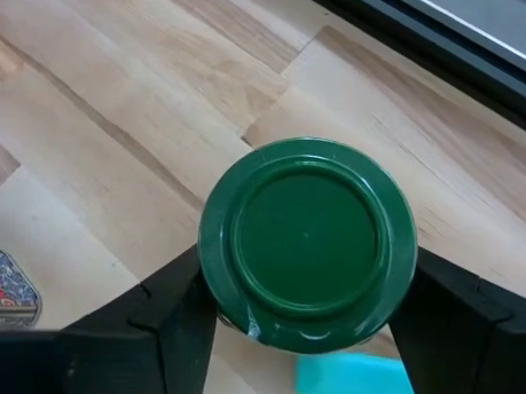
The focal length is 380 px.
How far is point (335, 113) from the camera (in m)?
0.203
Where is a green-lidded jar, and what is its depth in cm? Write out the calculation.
Pixel: (308, 235)
Endpoints: (201, 219), (412, 271)
Span in pixels = sqrt((412 - 201)**2 + (271 - 219)**2) = 217 px
True span ~ 4.4 cm
Distance = focal length * true span / span in pixels = 380 * 4.4 / 217 = 7.7 cm
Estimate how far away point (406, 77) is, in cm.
20.7
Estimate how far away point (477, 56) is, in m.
0.186
